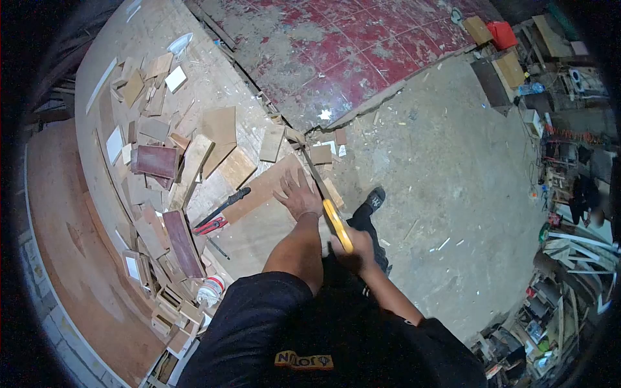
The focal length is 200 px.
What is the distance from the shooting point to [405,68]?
1.026m

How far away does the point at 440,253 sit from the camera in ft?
4.992

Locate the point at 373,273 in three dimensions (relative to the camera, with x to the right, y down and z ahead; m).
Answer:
(0.117, 0.165, 0.419)

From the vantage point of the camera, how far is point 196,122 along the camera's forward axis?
0.543m

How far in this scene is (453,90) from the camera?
1.139 m

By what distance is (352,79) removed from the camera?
105.3cm

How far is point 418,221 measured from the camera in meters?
1.425

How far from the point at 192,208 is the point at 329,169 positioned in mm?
899

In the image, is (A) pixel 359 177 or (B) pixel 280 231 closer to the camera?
(B) pixel 280 231

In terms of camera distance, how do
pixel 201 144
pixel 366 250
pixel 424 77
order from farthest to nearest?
1. pixel 424 77
2. pixel 201 144
3. pixel 366 250

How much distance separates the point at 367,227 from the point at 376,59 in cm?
106.0

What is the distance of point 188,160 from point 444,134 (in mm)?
1617

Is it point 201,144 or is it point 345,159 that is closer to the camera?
point 201,144

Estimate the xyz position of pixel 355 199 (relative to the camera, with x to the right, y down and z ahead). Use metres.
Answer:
(0.234, -0.010, 1.367)

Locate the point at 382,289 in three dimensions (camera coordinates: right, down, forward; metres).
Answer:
(0.139, 0.204, 0.409)

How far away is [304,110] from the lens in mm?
1106

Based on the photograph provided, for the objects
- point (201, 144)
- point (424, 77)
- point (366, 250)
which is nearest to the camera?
point (366, 250)

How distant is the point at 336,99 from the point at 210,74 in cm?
77.4

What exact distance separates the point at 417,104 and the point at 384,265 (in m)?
1.141

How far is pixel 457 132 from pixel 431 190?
546 millimetres

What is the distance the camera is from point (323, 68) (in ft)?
3.406

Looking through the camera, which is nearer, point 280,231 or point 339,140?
point 280,231

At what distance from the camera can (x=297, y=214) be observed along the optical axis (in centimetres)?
57.0
